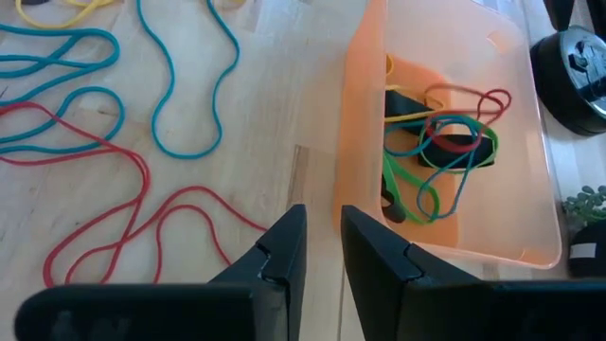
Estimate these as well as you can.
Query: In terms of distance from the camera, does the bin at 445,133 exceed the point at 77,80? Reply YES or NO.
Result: YES.
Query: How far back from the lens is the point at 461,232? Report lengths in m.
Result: 0.240 m.
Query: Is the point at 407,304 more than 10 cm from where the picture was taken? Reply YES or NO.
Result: NO.
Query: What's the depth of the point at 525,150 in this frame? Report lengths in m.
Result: 0.212 m.
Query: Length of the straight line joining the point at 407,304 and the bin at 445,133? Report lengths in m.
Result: 0.217 m.
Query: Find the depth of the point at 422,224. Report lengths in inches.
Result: 9.0 in.
